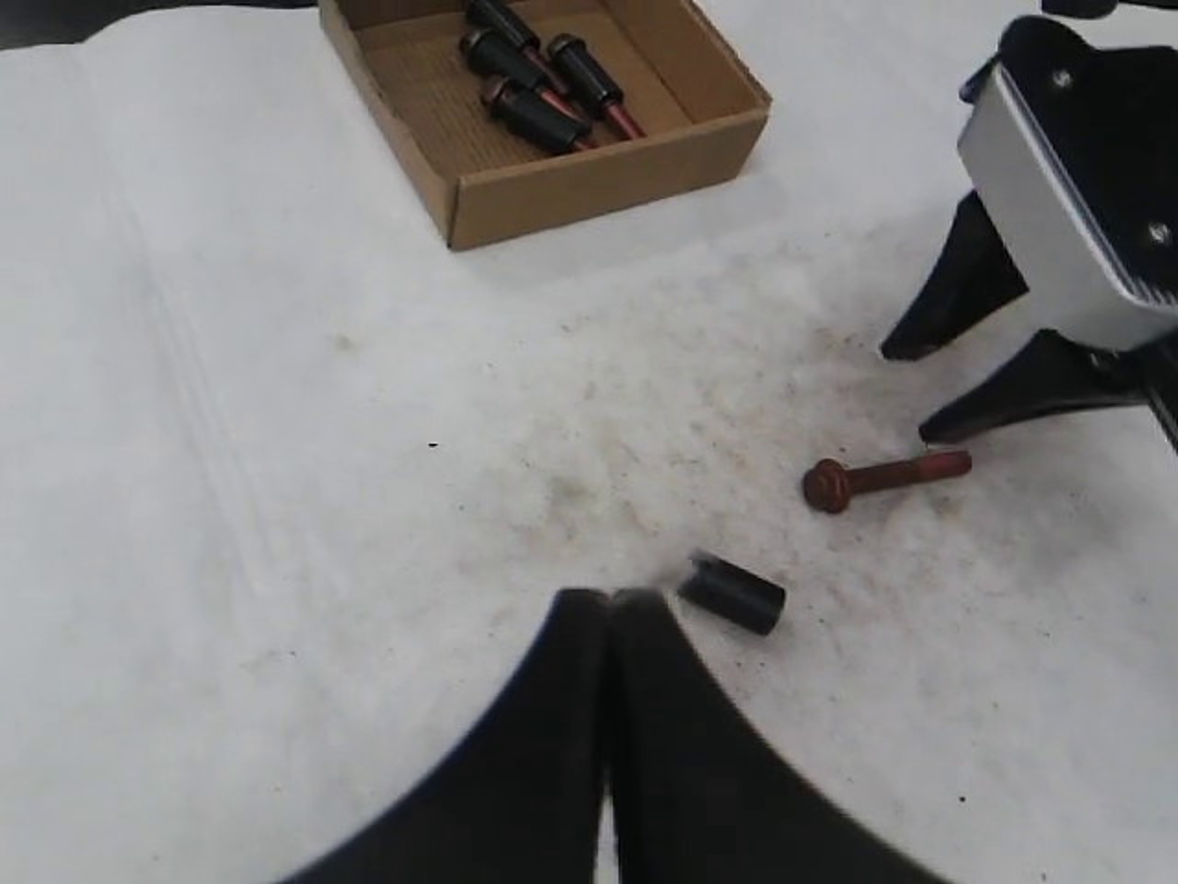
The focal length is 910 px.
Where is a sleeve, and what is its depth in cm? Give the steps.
Location: (733, 595)
Edge pixels: (690, 573), (780, 615)
Apparent size = √((780 − 690)² + (615 − 573)²) = 99 px
Physical size ≈ 3.2 cm
Depth = focal length × physical size ÷ apparent size = 910 × 3.2 ÷ 99 = 29.4 cm
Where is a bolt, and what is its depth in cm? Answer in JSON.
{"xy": [882, 477], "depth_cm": 34.5}
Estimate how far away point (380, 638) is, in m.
0.287
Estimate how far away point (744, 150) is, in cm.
42.0
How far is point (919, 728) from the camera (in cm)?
30.6
